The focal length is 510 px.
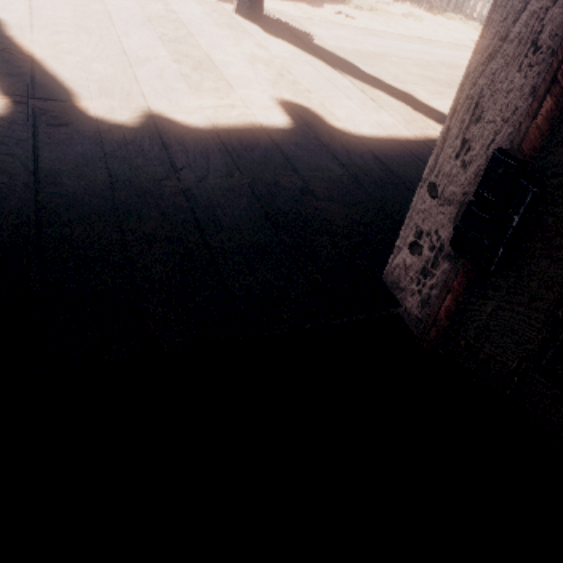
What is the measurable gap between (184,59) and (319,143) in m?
1.14

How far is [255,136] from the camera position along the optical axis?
7.77 feet

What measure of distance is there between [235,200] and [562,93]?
1.20 meters

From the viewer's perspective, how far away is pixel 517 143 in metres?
1.13

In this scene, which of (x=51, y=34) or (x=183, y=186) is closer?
(x=183, y=186)

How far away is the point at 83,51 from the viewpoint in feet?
9.08

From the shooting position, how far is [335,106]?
9.77 ft

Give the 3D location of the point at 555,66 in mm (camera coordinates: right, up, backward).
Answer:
(599, 474, -1005)

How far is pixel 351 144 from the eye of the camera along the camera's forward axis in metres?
2.58

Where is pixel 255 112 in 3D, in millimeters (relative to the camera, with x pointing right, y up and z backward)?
(-138, 907, -2589)

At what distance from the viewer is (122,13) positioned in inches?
138

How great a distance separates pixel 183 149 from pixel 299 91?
1206mm

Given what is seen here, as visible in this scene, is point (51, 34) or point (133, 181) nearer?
point (133, 181)

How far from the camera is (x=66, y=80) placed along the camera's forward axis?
7.91ft

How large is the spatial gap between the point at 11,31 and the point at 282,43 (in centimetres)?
191

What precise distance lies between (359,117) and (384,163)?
586 millimetres

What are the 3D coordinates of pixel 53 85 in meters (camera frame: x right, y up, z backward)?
(-1.05, 0.93, -2.33)

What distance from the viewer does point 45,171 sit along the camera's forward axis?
180 centimetres

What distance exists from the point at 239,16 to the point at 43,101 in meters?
2.62

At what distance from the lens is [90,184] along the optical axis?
1816 mm
